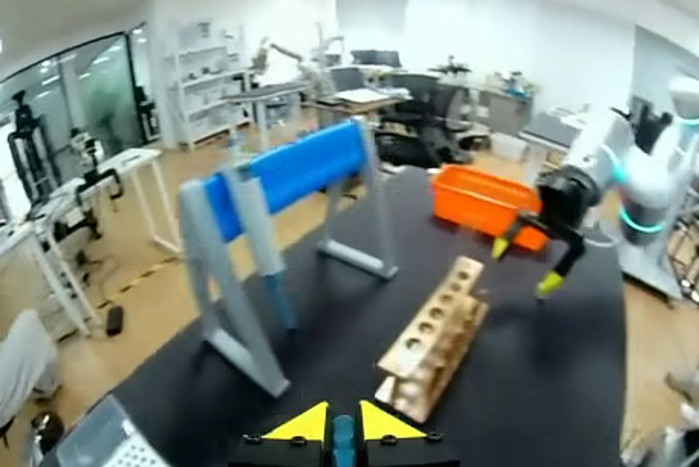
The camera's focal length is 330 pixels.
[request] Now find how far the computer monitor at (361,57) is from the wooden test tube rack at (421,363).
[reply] 234.4 in
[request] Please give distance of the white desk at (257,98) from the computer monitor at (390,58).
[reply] 127.6 in
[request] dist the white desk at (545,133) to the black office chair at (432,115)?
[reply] 29.3 in
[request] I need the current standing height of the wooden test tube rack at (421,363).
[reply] 3.4 in
